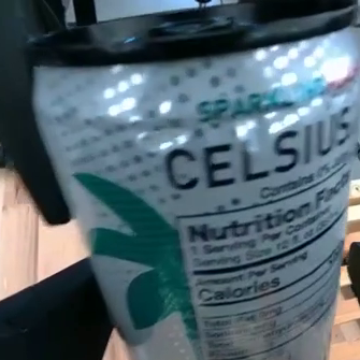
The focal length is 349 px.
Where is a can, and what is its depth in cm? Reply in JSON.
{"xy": [212, 204], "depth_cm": 5.3}
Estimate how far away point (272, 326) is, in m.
0.07
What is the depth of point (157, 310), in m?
0.07
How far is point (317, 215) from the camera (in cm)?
6.2
